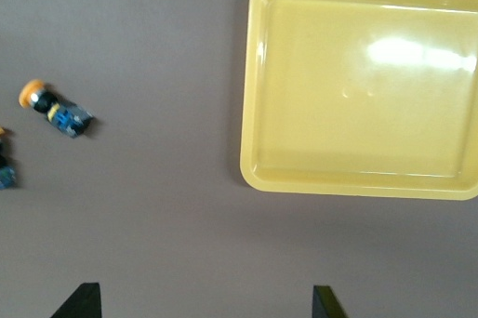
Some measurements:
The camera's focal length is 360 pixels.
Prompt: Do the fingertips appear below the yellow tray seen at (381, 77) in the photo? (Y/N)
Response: Y

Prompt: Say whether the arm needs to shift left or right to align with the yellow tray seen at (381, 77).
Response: right

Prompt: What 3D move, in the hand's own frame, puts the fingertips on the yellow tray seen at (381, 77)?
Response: 0.205 metres to the right, 0.133 metres up and 0.315 metres forward

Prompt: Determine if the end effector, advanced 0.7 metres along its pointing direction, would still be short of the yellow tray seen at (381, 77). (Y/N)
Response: N

